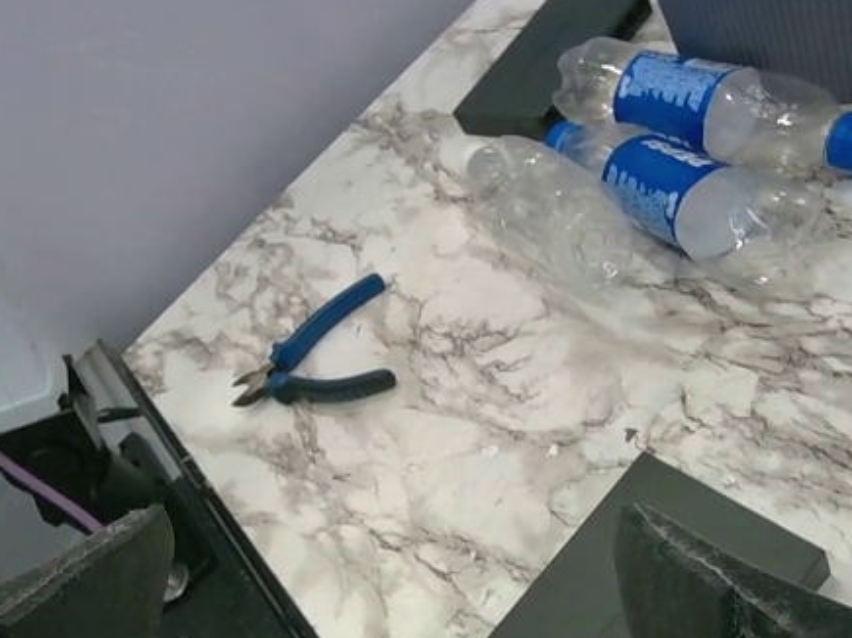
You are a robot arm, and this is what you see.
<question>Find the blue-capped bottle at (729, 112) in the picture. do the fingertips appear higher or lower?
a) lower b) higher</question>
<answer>a</answer>
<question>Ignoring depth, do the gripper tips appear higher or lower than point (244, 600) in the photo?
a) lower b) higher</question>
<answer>b</answer>
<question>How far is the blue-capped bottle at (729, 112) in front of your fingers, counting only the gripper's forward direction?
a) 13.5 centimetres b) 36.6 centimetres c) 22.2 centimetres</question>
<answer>b</answer>
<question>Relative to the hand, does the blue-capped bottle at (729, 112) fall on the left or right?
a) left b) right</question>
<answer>b</answer>
